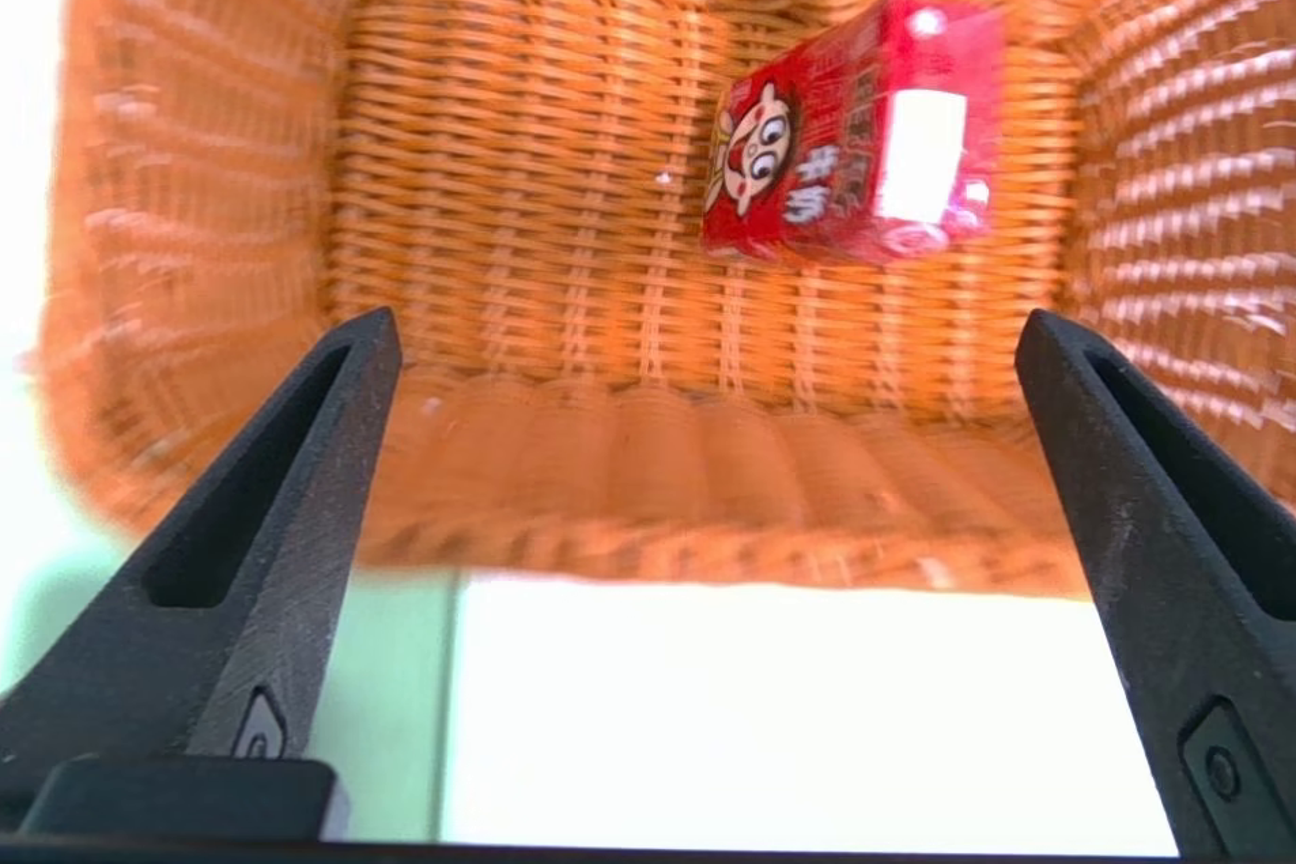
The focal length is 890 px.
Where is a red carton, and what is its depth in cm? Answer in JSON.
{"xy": [854, 131], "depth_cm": 19.0}
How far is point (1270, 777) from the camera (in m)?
0.07
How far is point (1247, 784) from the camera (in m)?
0.07
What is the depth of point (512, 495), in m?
0.21
